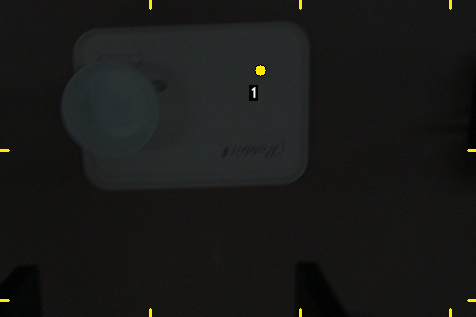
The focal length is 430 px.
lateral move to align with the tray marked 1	Right by 9.4 cm
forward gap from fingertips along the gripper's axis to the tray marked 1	41.3 cm
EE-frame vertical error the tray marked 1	Up by 7.6 cm
